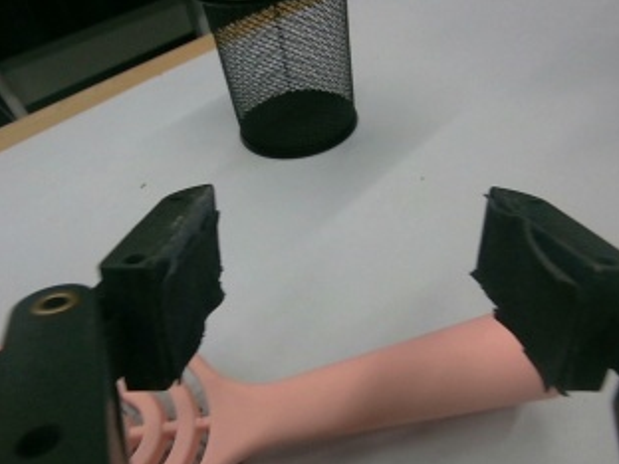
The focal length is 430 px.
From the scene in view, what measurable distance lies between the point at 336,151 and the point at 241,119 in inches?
2.65

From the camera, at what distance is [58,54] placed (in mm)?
1496

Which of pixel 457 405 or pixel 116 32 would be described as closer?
pixel 457 405

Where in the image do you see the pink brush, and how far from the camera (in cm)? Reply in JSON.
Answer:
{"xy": [368, 387], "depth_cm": 13.6}

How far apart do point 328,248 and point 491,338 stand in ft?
0.326

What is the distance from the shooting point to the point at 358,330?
181 mm

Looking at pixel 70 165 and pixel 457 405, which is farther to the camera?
pixel 70 165

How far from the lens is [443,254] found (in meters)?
0.204

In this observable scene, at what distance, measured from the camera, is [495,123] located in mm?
277

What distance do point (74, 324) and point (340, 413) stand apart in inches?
3.67

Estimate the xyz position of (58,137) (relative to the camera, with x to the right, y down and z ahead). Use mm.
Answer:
(-201, -76, 348)

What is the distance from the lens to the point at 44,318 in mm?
69

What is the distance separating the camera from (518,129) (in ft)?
0.881

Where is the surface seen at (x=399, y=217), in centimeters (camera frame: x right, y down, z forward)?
(4.8, -0.8, 22.7)

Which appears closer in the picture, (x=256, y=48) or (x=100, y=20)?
(x=256, y=48)

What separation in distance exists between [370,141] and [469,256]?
0.113 m

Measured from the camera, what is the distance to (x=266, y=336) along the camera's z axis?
186mm

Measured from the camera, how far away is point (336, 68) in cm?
25.6
